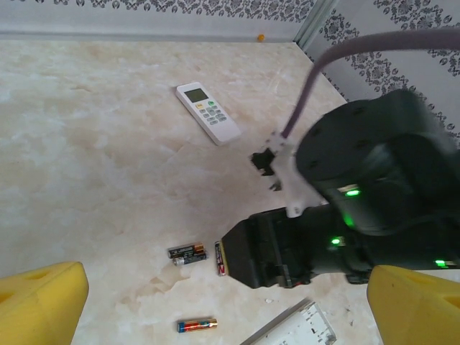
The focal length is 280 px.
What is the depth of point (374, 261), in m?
0.191
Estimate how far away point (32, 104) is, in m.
0.382
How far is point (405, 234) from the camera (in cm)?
17.2
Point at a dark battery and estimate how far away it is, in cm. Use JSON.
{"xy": [187, 249], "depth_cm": 34.2}
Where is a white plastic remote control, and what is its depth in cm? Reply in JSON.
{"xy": [211, 116], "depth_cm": 47.7}
